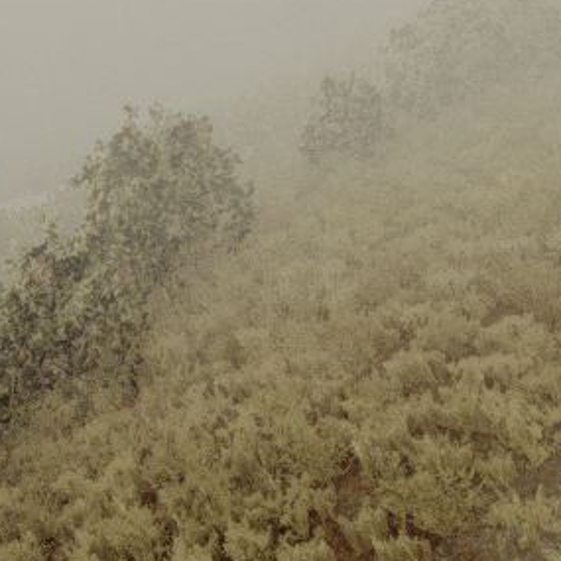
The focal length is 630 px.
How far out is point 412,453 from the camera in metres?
6.12

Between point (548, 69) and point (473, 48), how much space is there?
2.05 metres

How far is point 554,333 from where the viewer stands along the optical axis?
702cm

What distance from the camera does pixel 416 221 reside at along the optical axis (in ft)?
36.1

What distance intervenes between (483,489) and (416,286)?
386 centimetres

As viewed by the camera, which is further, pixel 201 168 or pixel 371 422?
pixel 201 168

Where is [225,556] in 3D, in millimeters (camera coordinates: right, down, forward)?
(-508, 2260, 5460)

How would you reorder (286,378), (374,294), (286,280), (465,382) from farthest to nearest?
(286,280)
(374,294)
(286,378)
(465,382)

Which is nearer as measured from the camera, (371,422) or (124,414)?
(371,422)

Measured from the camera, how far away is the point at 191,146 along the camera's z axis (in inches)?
486

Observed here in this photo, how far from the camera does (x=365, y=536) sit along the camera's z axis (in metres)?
5.57

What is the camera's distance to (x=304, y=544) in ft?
17.6

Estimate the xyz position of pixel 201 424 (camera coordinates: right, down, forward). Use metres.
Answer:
(-0.95, 1.61, 7.32)

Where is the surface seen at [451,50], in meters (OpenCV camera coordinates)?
(4.46, -6.27, 17.58)

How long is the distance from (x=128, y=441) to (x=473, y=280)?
4.89m

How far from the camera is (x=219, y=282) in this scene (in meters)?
11.3

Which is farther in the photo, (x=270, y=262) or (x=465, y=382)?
(x=270, y=262)

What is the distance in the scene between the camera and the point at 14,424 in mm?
8695

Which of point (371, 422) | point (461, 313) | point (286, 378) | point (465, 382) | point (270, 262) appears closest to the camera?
point (371, 422)

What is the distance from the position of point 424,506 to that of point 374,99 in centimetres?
1297
